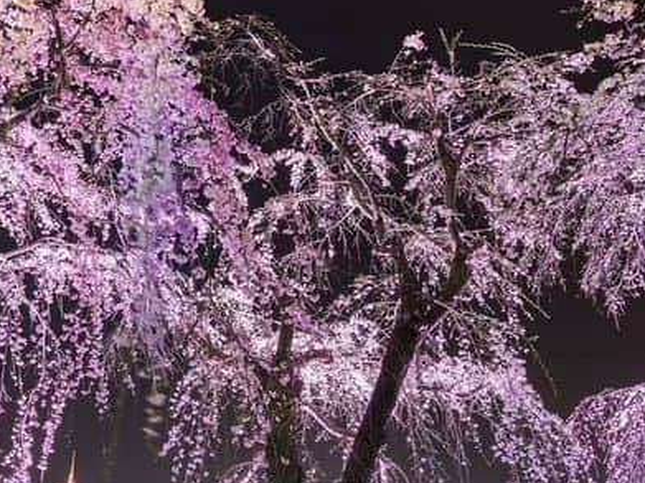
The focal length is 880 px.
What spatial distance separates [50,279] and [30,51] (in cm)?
239

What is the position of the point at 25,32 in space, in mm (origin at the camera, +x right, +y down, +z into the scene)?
(-2491, -1755, 7051)

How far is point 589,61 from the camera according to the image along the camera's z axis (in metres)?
8.40

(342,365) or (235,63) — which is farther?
(342,365)

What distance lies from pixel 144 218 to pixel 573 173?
399 centimetres

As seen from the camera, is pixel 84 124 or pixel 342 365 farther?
pixel 342 365

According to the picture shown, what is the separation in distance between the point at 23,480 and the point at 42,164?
3233mm

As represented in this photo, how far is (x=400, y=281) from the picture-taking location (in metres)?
8.30

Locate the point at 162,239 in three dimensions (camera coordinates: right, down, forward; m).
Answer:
(-1.34, -0.02, 7.18)

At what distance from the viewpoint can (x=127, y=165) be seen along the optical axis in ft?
23.0

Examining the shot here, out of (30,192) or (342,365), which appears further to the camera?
(342,365)

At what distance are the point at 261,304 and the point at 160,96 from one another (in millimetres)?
2781

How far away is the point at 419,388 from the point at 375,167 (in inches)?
95.8

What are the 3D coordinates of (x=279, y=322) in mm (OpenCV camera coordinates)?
(-468, 815, 9064)

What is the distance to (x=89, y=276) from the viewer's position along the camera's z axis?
27.0ft

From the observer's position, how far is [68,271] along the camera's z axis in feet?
27.4

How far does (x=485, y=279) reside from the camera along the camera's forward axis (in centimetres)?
929

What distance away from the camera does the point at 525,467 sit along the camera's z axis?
9082 millimetres

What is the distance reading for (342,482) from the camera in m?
8.55

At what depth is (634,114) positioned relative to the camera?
25.7 ft

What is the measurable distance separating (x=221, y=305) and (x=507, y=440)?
3249 millimetres
